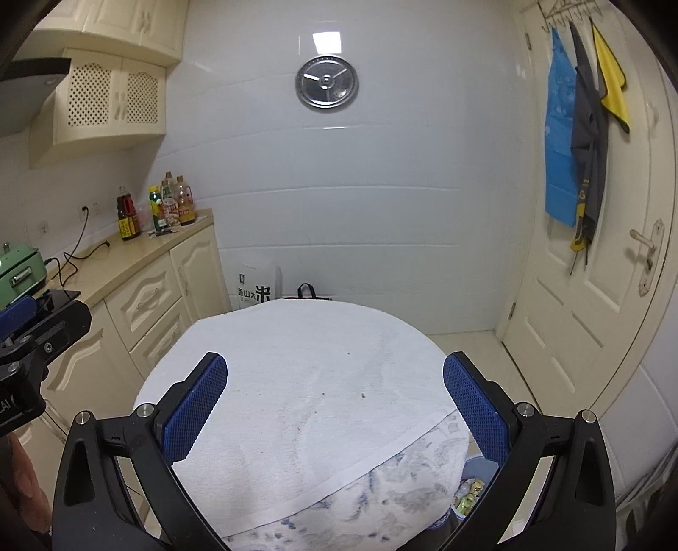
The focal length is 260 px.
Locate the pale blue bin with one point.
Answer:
[477, 488]

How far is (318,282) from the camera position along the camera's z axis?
1383mm

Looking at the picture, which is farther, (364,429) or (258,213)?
(258,213)

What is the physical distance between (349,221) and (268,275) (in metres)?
0.477

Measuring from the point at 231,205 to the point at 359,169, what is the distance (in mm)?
652

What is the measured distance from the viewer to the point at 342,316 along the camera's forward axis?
55.4cm

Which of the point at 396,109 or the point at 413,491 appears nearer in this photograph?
the point at 413,491

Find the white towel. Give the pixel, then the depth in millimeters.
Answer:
[305,382], 390 millimeters

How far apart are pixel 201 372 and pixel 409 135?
1.225 metres

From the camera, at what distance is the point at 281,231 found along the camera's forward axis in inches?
49.91

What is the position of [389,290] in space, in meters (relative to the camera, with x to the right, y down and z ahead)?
(0.301, 0.062, 1.378)

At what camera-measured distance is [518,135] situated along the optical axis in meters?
0.940

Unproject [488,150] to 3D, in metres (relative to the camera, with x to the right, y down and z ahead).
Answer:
(0.764, -0.628, 1.004)

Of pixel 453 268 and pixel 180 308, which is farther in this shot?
pixel 453 268

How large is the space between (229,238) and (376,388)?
3.841ft

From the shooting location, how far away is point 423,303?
1403mm

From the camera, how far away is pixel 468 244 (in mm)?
1230

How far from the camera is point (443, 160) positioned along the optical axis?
105.8cm

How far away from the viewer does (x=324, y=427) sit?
31.3 cm
